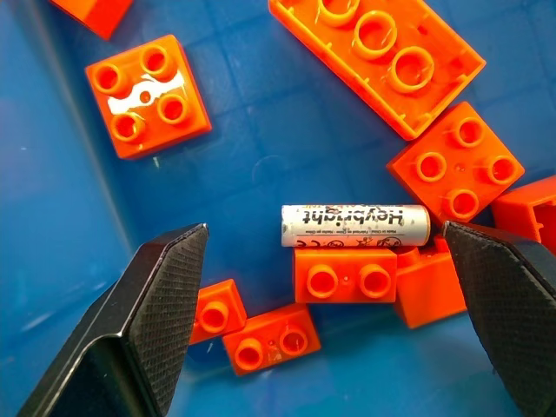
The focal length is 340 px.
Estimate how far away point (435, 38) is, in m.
0.106
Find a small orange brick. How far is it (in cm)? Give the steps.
Location: (346, 276)
Endpoints: (294, 275), (396, 275)
Size in pixels = 396 - 294 = 102 px
Real size: about 3.4 cm
Distance from the camera = focal length * real size / size in pixels = 340 * 3.4 / 102 = 11.3 cm
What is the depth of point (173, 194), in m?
0.124
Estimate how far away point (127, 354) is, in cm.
5.7
